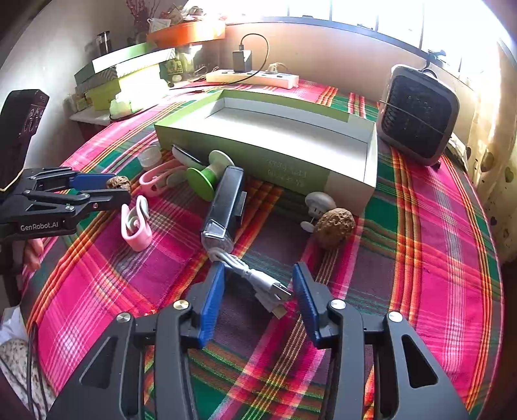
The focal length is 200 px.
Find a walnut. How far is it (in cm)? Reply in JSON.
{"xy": [336, 225], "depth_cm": 12.0}
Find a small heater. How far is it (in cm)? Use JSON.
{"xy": [419, 137], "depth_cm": 19.0}
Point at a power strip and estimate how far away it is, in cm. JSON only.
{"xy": [284, 80], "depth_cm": 38.3}
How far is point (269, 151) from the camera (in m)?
0.154
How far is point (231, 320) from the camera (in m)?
0.108
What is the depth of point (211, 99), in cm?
26.5
